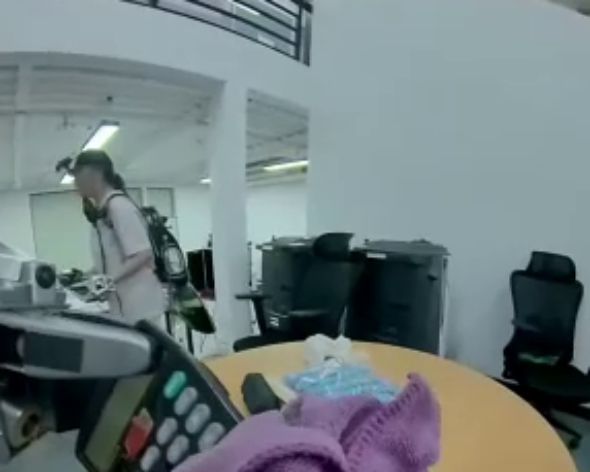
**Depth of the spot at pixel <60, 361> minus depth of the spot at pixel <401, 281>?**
-5.1ft.

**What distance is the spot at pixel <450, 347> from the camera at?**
6.8ft.

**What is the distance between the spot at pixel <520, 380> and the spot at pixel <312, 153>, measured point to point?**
8.5ft.

